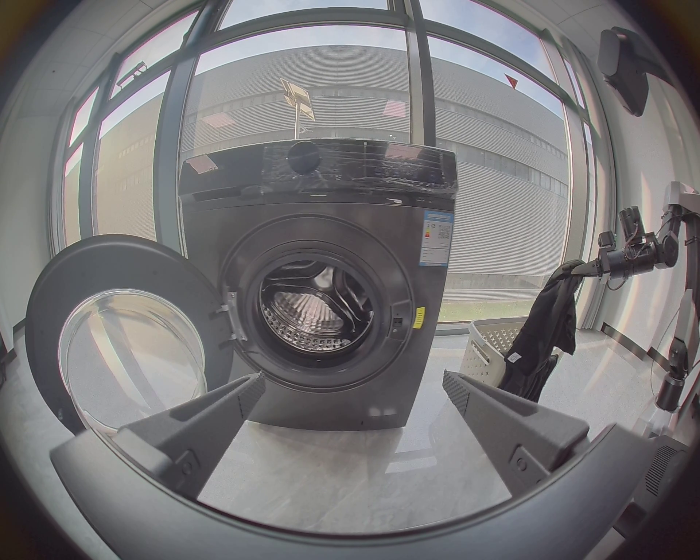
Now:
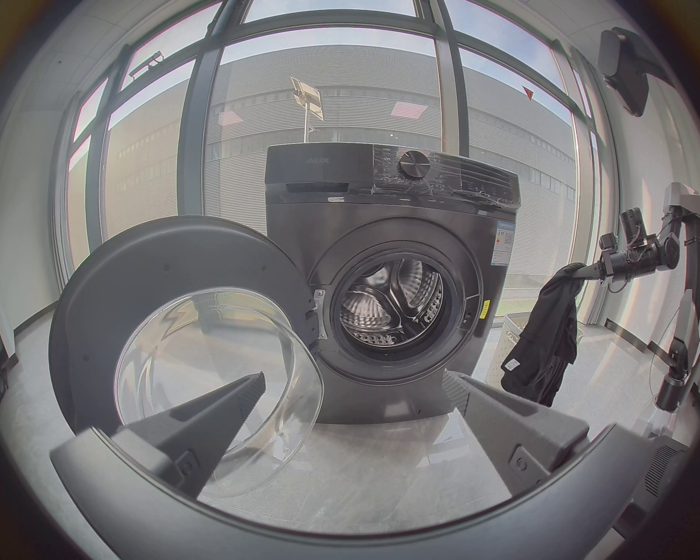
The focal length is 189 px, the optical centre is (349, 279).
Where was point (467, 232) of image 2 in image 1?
[382, 227]
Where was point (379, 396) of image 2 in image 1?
[314, 403]
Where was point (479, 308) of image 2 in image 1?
[412, 316]
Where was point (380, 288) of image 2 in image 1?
[326, 290]
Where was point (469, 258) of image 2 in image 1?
[388, 257]
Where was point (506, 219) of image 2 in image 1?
[438, 208]
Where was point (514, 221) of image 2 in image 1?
[451, 210]
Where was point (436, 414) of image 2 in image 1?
[385, 427]
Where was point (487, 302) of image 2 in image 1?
[421, 309]
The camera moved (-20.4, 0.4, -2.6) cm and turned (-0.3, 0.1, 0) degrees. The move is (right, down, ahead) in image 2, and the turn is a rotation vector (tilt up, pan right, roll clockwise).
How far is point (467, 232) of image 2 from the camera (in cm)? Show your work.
Match in image 1: (382, 227)
Lens distortion: too large to triangulate
Depth by eye ≈ 37.3 cm
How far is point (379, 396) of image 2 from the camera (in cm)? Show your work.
Match in image 1: (314, 403)
Lens distortion: too large to triangulate
Depth by eye ≈ 52.3 cm
